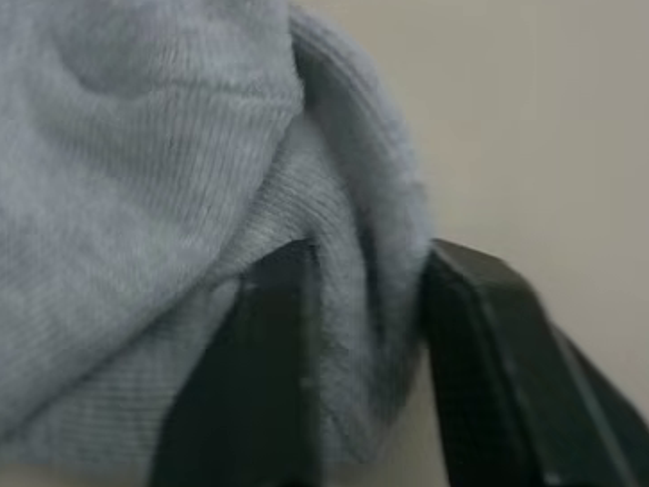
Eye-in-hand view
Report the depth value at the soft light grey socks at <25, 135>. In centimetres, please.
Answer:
9.4 cm
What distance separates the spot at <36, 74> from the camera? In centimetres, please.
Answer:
9.6 cm
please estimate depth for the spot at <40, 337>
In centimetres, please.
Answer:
8.3 cm
